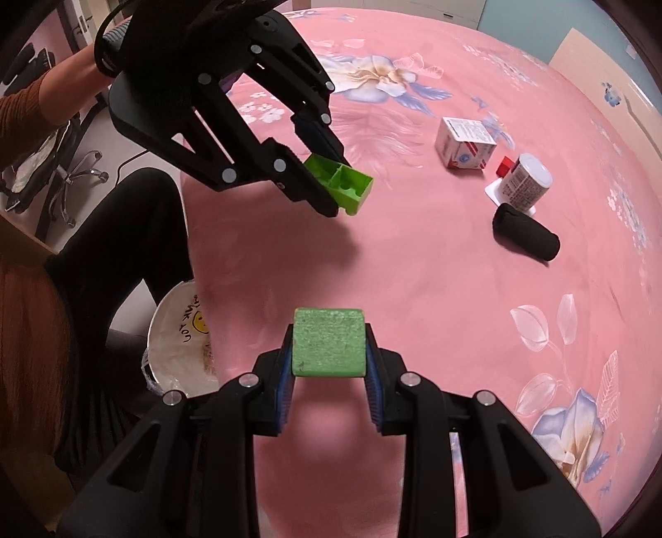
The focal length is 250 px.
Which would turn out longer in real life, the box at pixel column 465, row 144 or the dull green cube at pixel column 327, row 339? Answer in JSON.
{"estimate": "box"}
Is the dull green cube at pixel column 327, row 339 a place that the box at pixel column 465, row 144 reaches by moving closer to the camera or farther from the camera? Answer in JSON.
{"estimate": "closer"}
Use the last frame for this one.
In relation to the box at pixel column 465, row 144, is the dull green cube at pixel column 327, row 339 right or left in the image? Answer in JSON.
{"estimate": "left"}
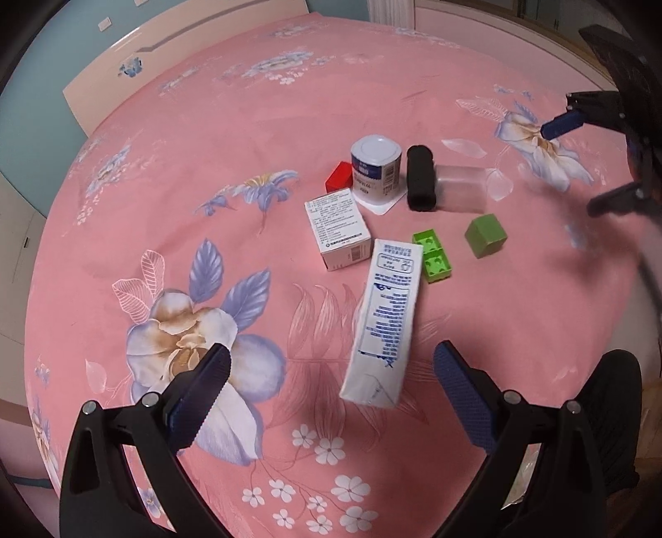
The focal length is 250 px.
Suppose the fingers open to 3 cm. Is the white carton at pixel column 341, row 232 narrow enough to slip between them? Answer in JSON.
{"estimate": false}
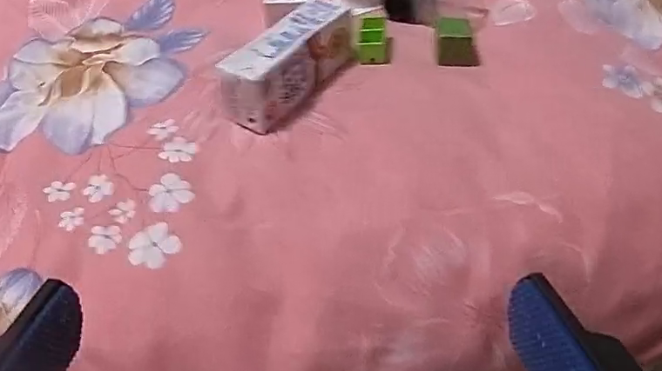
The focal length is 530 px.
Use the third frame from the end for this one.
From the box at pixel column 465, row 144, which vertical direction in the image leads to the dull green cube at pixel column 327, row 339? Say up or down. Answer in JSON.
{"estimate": "down"}
